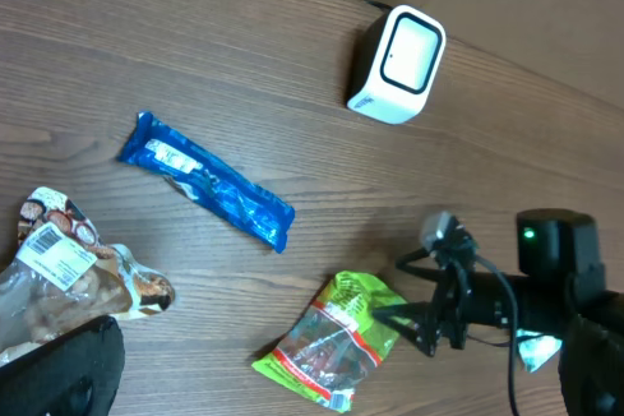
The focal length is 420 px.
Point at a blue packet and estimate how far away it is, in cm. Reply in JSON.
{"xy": [158, 149], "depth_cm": 40.1}
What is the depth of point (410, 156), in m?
0.590
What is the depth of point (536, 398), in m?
0.686
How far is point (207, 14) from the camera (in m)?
0.465
